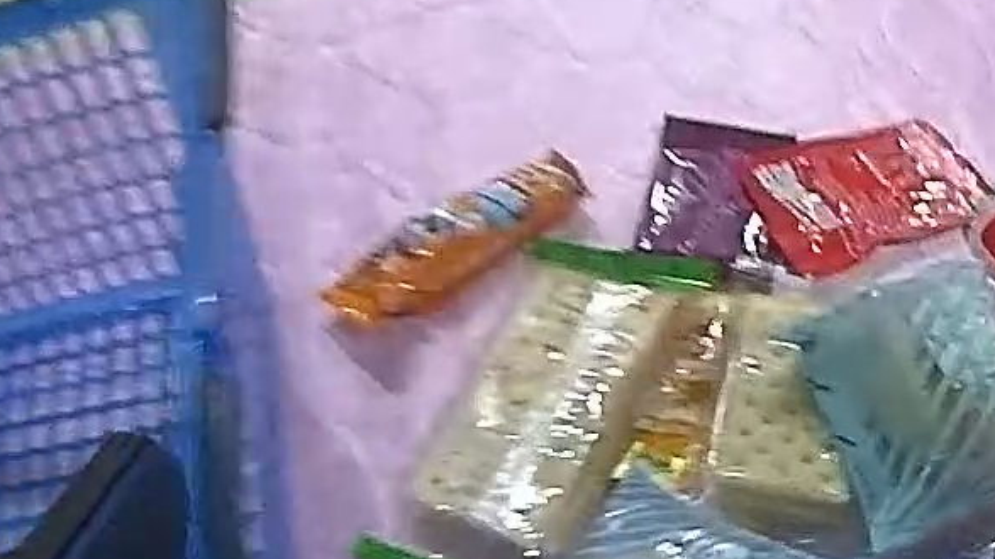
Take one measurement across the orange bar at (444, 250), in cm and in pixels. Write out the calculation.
True size ~ 10.6 cm
Edges: (340, 323), (573, 162)
Size in the image = sqrt((573 - 340)**2 + (323 - 162)**2) = 283 px
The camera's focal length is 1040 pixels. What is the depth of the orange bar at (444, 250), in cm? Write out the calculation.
Distance = focal length * true size / size in the image = 1040 * 10.6 / 283 = 39.0 cm
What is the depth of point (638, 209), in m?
0.398
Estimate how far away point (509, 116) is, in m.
0.442
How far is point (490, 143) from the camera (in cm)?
43.1
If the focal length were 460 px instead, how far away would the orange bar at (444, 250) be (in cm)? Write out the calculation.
Distance = focal length * true size / size in the image = 460 * 10.6 / 283 = 17.2 cm
